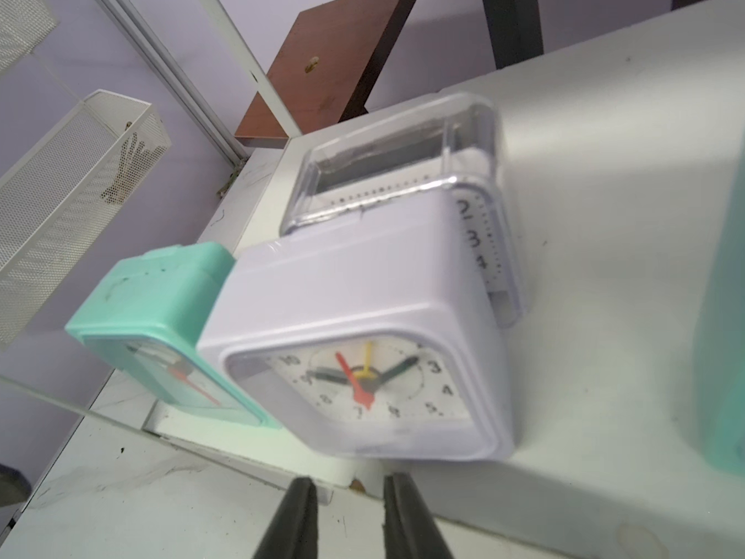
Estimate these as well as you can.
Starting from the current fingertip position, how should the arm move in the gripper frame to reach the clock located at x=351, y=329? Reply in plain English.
Head 0.0 cm right, 5.1 cm up and 0.6 cm back.

